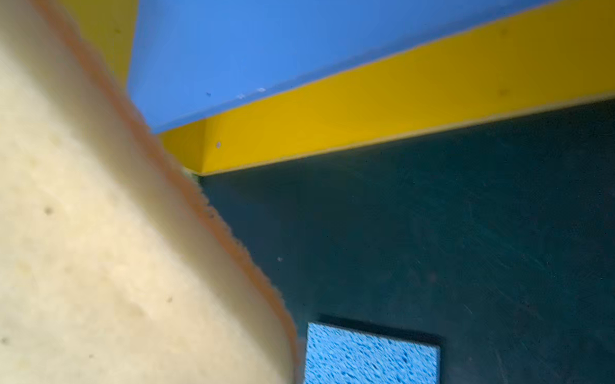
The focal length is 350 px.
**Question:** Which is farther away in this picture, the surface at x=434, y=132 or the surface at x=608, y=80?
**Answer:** The surface at x=434, y=132

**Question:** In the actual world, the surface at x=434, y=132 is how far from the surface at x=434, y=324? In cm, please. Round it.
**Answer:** 16 cm

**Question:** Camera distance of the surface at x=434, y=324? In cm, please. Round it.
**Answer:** 31 cm

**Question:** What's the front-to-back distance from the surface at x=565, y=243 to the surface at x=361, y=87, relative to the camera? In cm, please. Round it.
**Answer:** 11 cm

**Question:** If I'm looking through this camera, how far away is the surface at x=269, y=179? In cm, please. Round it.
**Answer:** 44 cm

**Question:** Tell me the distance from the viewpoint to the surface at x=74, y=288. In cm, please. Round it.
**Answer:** 6 cm

